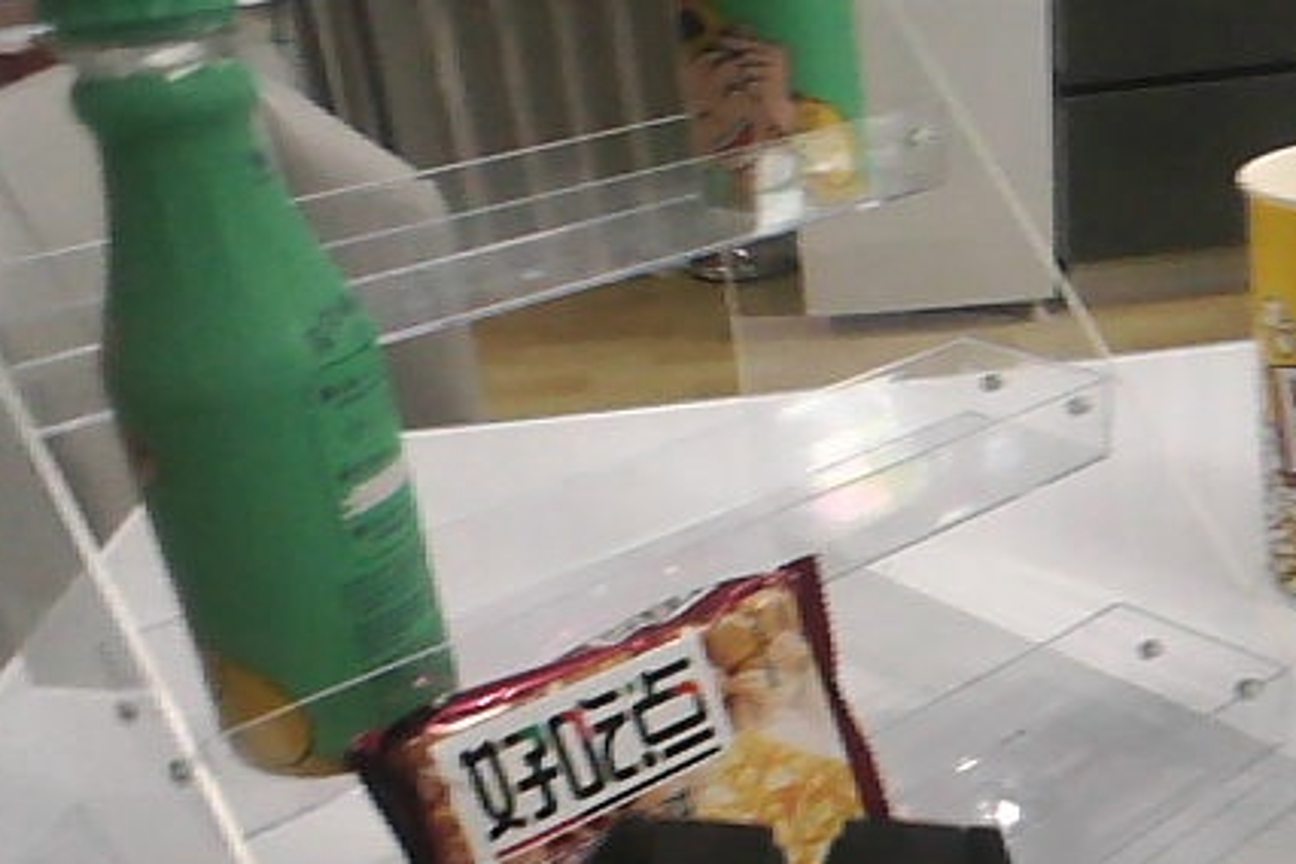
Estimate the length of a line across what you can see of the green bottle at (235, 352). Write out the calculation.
Real span ≈ 6.1 cm
Opposite edges: (112, 391), (365, 313)
Apparent span = √((365 - 112)² + (391 - 313)²) = 265 px
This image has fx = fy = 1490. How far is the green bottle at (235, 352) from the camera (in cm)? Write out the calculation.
Depth = focal length · real span / apparent span = 1490 · 6.1 / 265 = 34.3 cm
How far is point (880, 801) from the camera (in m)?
0.447
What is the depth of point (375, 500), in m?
0.380
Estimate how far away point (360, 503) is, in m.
0.377
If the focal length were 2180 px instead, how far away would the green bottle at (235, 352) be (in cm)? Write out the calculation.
Depth = focal length · real span / apparent span = 2180 · 6.1 / 265 = 50.2 cm
